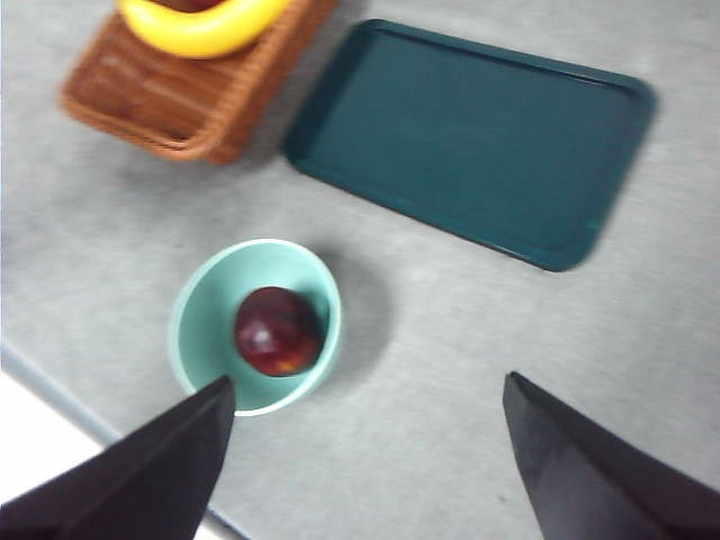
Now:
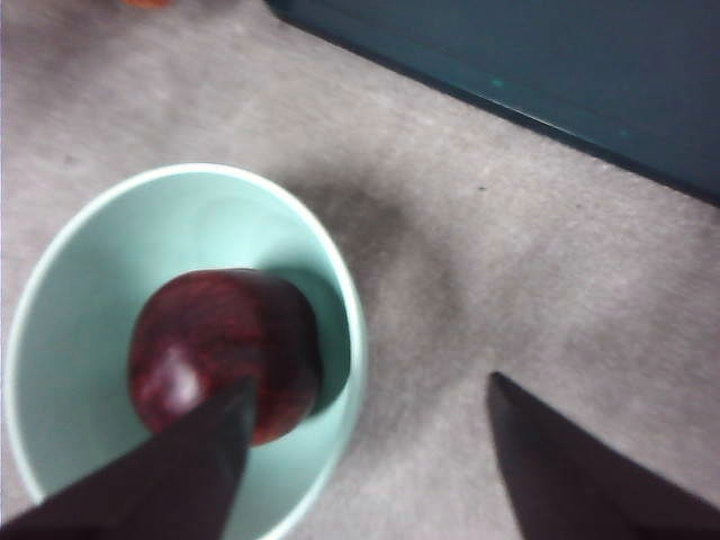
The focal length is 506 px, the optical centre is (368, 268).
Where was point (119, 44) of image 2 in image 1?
[206, 184]
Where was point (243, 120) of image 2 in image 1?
[277, 221]
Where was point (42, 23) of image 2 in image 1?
[157, 171]
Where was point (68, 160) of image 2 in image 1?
[176, 246]
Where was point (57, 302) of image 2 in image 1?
[196, 305]
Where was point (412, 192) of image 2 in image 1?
[365, 253]
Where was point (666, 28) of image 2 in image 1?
[479, 173]
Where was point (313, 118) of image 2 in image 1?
[314, 219]
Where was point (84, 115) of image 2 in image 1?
[186, 222]
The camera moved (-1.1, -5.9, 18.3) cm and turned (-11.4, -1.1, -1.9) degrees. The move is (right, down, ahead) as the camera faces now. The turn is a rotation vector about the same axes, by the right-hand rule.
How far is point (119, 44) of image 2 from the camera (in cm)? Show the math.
Match in image 1: (206, 184)
Lens distortion: small
Corrected for the turn = (206, 184) rotated by (11.4, 1.1, 1.9) degrees = (213, 71)
Shift in x = 213 - 119 = 94 px
Pixels from centre = 213 - 368 = -155 px
Depth = (focal length * move right - pixels from centre * move ahead) / shift = (506 * (-1.1) - (-155) * 18.3) / 94 = (-556.6 - (-2836.5)) / 94 = 2279.9 / 94 = 24.3 cm
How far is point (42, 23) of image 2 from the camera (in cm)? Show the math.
Match in image 1: (157, 171)
Lens distortion: small
Corrected for the turn = (157, 171) rotated by (11.4, 1.1, 1.9) degrees = (161, 55)
Shift in x = 161 - 42 = 119 px
Pixels from centre = 161 - 368 = -207 px
Depth = (focal length * move right - pixels from centre * move ahead) / shift = (506 * (-1.1) - (-207) * 18.3) / 119 = (-556.6 - (-3788.1)) / 119 = 3231.5 / 119 = 27.2 cm
